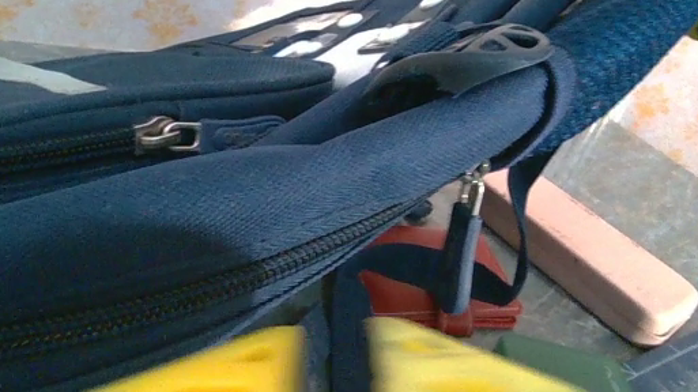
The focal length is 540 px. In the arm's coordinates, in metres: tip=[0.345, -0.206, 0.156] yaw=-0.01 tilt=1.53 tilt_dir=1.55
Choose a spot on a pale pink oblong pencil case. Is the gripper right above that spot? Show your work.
Pale pink oblong pencil case: pixel (597, 263)
Where the gripper would land: below the picture
Error right in the picture ≈ 0.215 m
Error up in the picture ≈ 0.215 m
Picture right, in the arm's axes = (cos(yaw), sin(yaw)) = (cos(-0.01), sin(-0.01)) = (1.000, -0.010)
Picture up, in the arm's axes = (-sin(yaw), cos(yaw)) = (0.010, 1.000)
Move = error right * picture right + error up * picture up = 0.215 * (1.000, -0.010) + 0.215 * (0.010, 1.000) = (0.217, 0.213) m
New position = tip + move = (0.345, -0.206) + (0.217, 0.213) = (0.562, 0.007) m
Length of the move = sqrt(0.217^2 + 0.213^2) = 0.304 m
Lined up (within 0.02 m)? 0.304 >= 0.02, so no
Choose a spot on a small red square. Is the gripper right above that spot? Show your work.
Small red square: pixel (421, 293)
Where the gripper would land: below the picture
Error right in the picture ≈ 0.091 m
Error up in the picture ≈ 0.173 m
Picture right, in the arm's axes = (cos(yaw), sin(yaw)) = (cos(-0.01), sin(-0.01)) = (1.000, -0.010)
Picture up, in the arm's axes = (-sin(yaw), cos(yaw)) = (0.010, 1.000)
Move = error right * picture right + error up * picture up = 0.091 * (1.000, -0.010) + 0.173 * (0.010, 1.000) = (0.093, 0.172) m
New position = tip + move = (0.345, -0.206) + (0.093, 0.172) = (0.438, -0.034) m
Length of the move = sqrt(0.093^2 + 0.172^2) = 0.196 m
Lined up (within 0.02 m)? 0.196 >= 0.02, so no
